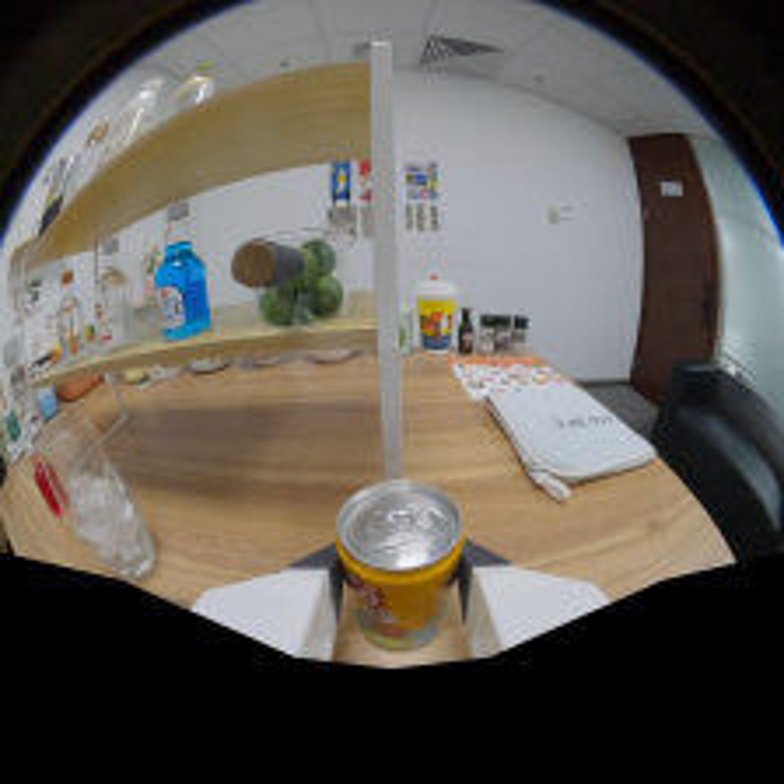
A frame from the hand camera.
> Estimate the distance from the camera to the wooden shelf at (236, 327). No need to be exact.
18 cm.
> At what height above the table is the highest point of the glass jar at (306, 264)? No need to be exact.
21 cm.
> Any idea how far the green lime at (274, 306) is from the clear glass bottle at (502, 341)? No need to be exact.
55 cm.
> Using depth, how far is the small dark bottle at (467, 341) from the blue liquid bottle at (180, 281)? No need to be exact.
55 cm.
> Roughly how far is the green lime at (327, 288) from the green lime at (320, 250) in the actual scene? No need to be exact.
2 cm.
